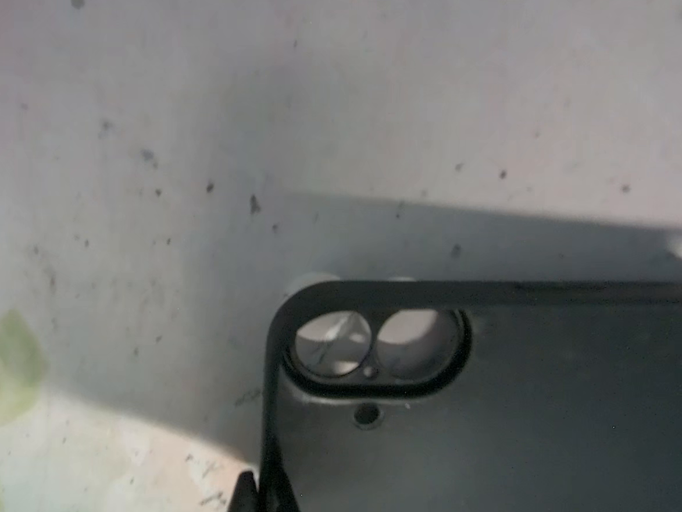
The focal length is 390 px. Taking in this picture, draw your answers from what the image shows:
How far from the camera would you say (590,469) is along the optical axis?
11.4cm

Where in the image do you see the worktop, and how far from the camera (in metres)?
(78, 121), 0.067 metres

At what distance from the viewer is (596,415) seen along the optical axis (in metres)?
0.109

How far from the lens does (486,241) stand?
0.298ft

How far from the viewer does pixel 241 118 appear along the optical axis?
2.88 inches

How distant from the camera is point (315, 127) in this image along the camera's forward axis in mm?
76

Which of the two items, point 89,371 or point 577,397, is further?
point 577,397

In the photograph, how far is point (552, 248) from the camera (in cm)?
9.4

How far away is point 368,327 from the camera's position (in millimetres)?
91

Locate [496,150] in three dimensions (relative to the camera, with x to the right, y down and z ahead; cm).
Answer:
(2.9, -1.9, 8.5)

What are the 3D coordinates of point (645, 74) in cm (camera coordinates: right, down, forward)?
(5.3, -3.1, 8.5)

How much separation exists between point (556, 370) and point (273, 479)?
6.9 centimetres

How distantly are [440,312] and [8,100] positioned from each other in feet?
0.320

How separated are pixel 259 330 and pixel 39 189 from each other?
0.054 m

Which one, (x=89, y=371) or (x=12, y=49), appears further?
(x=89, y=371)

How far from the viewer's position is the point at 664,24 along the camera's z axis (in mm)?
83

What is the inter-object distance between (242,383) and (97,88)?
67 millimetres
